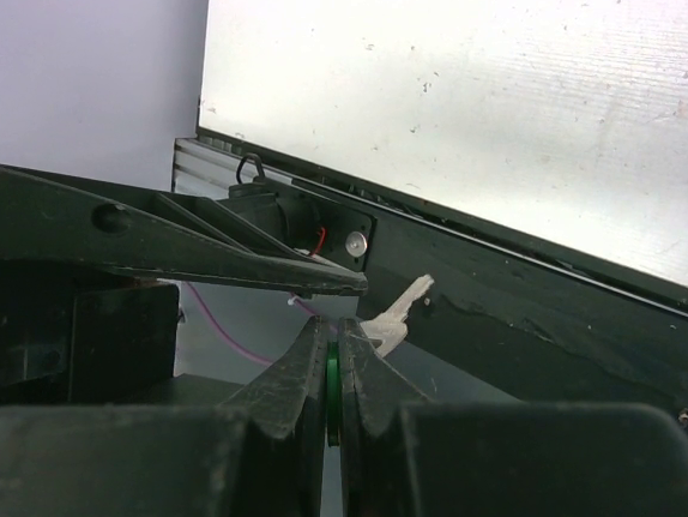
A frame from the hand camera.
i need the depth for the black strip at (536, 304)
44.2cm
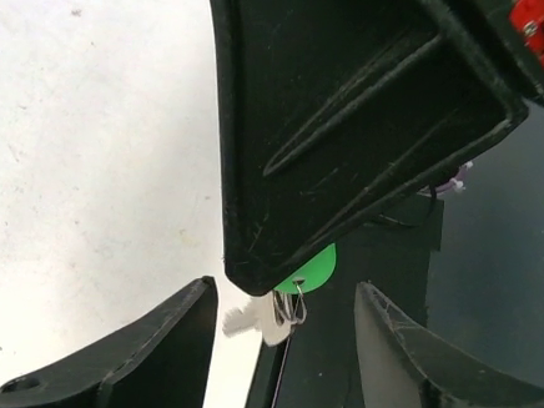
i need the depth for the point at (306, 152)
11.1cm
